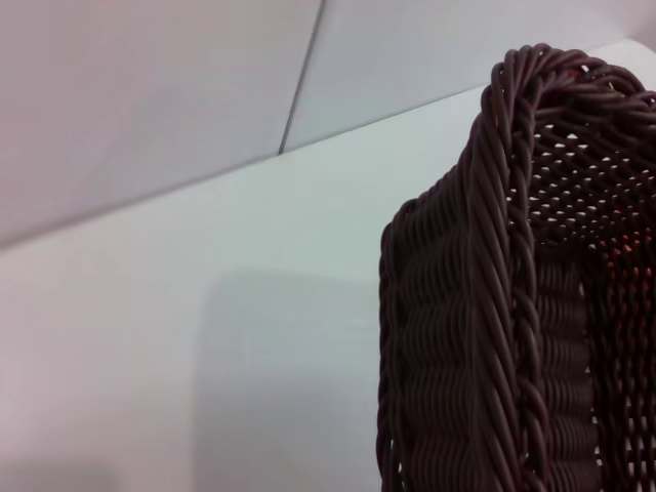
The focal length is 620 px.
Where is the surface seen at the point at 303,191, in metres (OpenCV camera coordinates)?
(-0.015, -0.050, 0.539)

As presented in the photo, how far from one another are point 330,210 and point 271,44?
0.494ft

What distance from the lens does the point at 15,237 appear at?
0.435m

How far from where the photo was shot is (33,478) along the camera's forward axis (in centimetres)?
35.2

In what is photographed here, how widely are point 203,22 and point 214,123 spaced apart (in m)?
0.094

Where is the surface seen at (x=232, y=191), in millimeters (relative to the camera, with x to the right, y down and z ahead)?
(-74, -48, 521)

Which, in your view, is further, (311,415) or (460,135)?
(460,135)

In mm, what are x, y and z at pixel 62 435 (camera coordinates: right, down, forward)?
(-152, 109, 370)

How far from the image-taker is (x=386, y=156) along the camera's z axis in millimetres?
593

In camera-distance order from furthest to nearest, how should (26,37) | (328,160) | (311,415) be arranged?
(328,160), (311,415), (26,37)

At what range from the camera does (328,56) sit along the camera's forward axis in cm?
49.1

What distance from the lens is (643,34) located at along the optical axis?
85.6 centimetres

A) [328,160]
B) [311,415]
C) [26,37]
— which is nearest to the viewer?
[26,37]

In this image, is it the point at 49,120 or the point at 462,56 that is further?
the point at 462,56

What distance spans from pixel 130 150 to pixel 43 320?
0.128 m

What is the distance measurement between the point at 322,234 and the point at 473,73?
28.2cm

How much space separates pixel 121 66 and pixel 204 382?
0.669ft

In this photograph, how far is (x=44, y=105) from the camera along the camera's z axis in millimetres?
363

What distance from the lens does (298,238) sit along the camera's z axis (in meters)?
0.504

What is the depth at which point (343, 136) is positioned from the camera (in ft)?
1.956

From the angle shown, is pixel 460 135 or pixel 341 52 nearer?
pixel 341 52

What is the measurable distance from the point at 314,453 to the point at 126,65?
265mm

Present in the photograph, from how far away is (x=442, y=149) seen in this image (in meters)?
0.619
